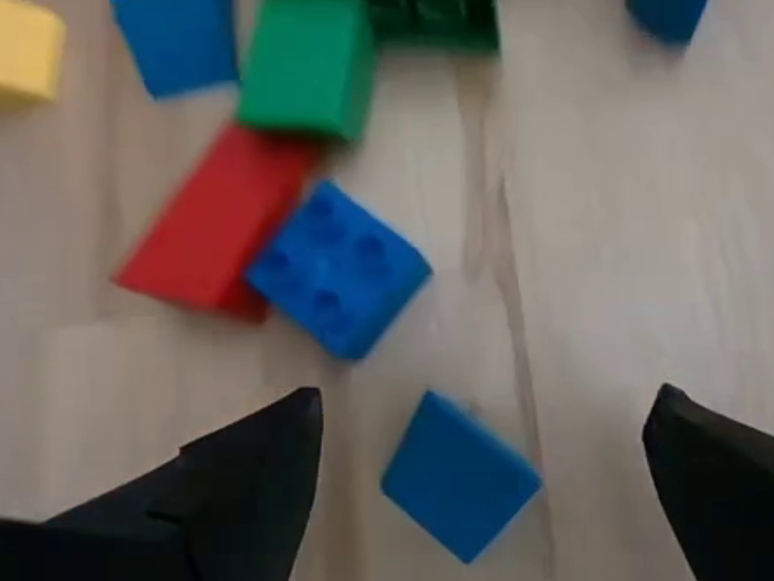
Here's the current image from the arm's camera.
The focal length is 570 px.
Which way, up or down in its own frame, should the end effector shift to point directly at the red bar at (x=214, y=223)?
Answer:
Up
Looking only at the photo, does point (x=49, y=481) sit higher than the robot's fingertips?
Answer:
No
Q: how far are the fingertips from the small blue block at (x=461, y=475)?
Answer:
0.032 m
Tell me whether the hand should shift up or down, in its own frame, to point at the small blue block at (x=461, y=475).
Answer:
Down
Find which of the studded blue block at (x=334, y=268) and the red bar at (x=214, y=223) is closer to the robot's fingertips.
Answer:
The studded blue block
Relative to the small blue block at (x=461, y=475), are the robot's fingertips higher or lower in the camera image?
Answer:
Higher
